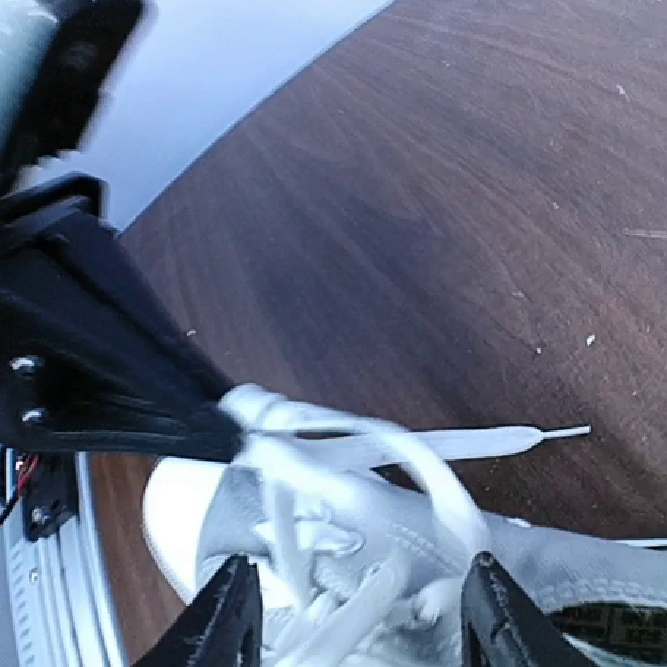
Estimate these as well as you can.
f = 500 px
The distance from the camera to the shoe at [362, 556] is 12.4 cm.
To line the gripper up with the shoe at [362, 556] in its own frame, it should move 0.1 cm to the right and 2.3 cm down.
